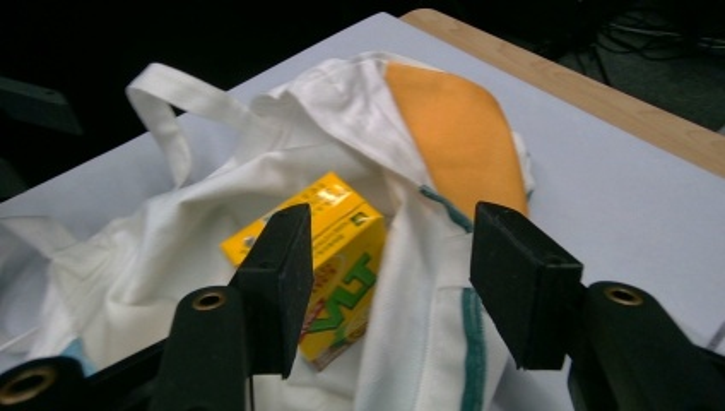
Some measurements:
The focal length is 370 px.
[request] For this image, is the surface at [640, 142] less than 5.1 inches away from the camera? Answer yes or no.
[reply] no
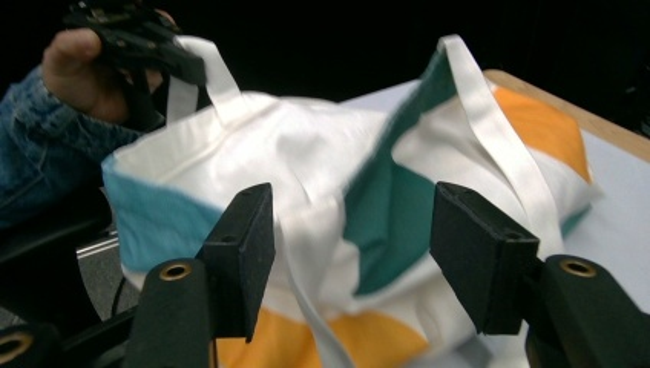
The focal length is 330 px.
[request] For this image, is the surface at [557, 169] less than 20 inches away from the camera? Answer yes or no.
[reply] yes
